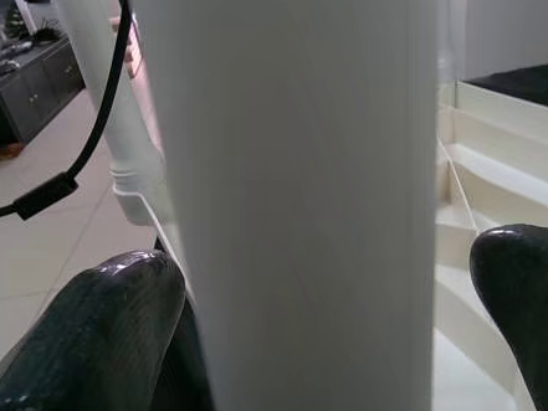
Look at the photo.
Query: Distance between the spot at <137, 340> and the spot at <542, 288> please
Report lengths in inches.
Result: Approx. 2.5 in
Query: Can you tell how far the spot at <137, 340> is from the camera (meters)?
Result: Approx. 0.076 m
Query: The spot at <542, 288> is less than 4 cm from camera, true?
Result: No
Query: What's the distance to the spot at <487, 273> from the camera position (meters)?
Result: Approx. 0.096 m
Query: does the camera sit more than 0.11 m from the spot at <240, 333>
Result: No
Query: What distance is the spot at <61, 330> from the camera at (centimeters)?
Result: Approx. 6.5 cm
